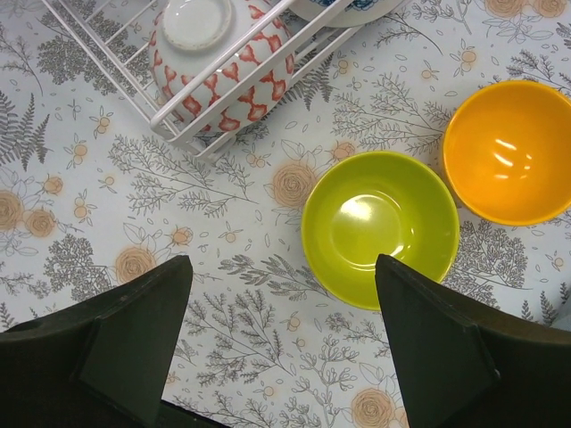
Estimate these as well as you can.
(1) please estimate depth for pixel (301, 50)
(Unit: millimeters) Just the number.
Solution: 332
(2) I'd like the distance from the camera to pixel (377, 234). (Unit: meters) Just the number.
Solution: 0.29
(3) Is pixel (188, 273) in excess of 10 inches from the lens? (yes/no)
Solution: no
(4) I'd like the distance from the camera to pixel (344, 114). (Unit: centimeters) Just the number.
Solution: 33
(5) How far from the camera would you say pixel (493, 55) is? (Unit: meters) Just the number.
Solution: 0.32
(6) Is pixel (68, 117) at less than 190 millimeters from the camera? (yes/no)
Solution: no
